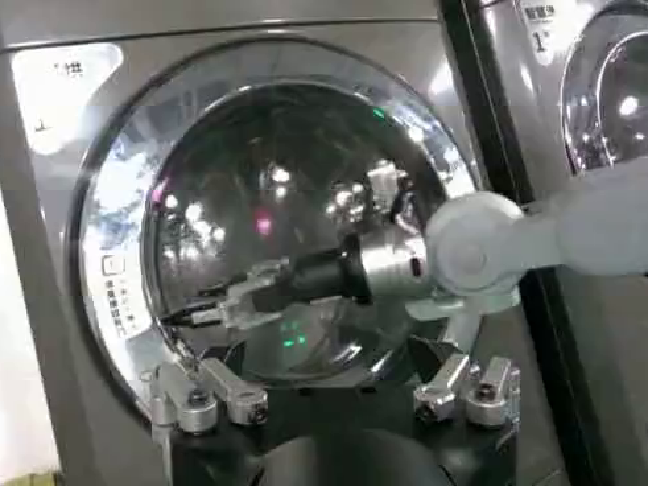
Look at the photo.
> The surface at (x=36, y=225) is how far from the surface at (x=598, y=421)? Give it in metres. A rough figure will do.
0.84 metres.
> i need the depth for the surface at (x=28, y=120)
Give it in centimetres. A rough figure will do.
50 centimetres.
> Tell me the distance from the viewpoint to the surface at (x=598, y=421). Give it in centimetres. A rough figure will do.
68 centimetres.
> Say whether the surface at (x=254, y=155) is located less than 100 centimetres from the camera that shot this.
Yes.
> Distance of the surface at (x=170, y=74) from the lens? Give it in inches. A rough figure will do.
21 inches.
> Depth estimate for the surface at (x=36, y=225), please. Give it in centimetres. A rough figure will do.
50 centimetres.
